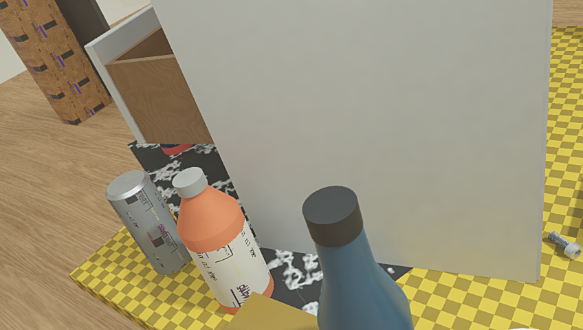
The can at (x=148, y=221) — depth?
The can at (x=148, y=221) lies at roughly 524 mm from the camera.
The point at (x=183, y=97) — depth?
The point at (x=183, y=97) lies at roughly 475 mm from the camera.
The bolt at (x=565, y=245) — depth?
The bolt at (x=565, y=245) lies at roughly 439 mm from the camera.
